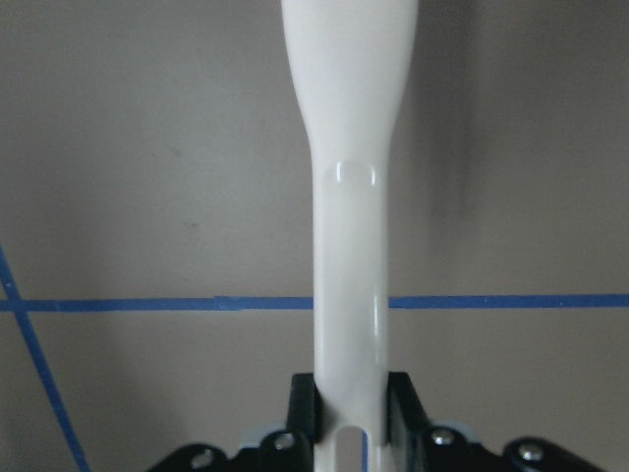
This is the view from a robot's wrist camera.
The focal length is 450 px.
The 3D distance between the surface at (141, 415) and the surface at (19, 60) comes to 25.7 centimetres.
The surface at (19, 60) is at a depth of 23.3 centimetres.
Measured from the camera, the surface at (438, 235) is 26.6 centimetres away.
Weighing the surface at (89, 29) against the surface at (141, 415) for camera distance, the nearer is the surface at (89, 29).
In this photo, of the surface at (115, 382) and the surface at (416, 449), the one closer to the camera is the surface at (416, 449).
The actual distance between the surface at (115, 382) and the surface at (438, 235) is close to 25.4 centimetres.
